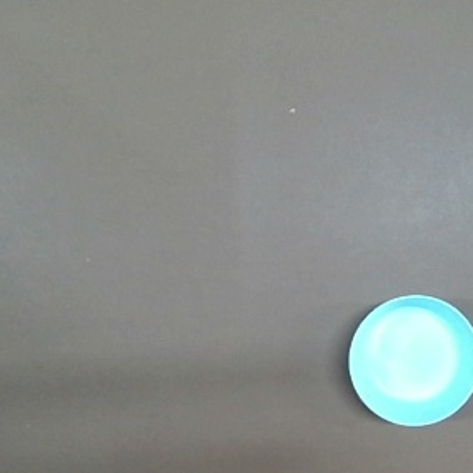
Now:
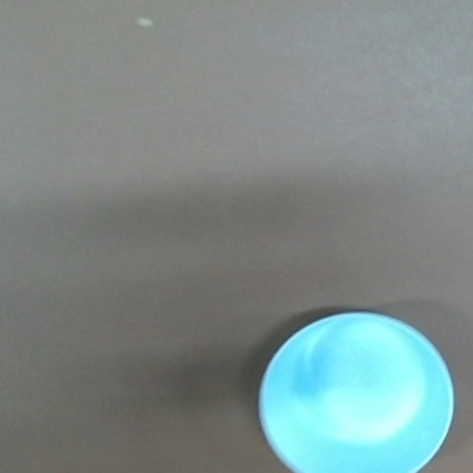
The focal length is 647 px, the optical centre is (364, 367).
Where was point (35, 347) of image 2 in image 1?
[185, 319]
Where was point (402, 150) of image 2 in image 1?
[450, 198]
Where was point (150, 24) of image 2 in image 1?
[296, 112]
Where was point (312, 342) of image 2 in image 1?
[382, 324]
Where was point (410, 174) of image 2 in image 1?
[455, 214]
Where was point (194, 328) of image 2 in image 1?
[299, 311]
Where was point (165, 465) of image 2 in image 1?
[265, 414]
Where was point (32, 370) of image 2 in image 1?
[180, 336]
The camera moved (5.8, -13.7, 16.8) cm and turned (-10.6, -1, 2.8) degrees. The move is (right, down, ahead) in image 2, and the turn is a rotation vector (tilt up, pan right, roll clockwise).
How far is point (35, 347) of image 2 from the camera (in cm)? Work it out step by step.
Match in image 1: (185, 319)
Lens distortion: small
With the camera's turn undone = (185, 319) rotated by (10.6, 1, -2.8) degrees = (187, 205)
Parallax in x = 187 − 35 = 152 px
Pixels from centre = 187 − 364 = -177 px
Depth = (focal length × move right − pixels from centre × move ahead) ÷ parallax = (647 × 5.8 − (-177) × 16.8) ÷ 152 = (3752.6 − (-2973.6)) ÷ 152 = 6726.2 ÷ 152 = 44.3 cm
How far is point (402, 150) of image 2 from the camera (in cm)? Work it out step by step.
Match in image 1: (450, 198)
Lens distortion: small
With the camera's turn undone = (450, 198) rotated by (10.6, 1, -2.8) degrees = (456, 57)
Parallax in y = 57 − 150 = -93 px
Pixels from centre = 57 − 367 = -310 px
Depth = (focal length × move down − pixels from centre × move ahead) ÷ parallax = (647 × (-13.7) − (-310) × 16.8) ÷ (-93) = (-8863.9 − (-5208)) ÷ (-93) = -3655.9 ÷ (-93) = 39.3 cm
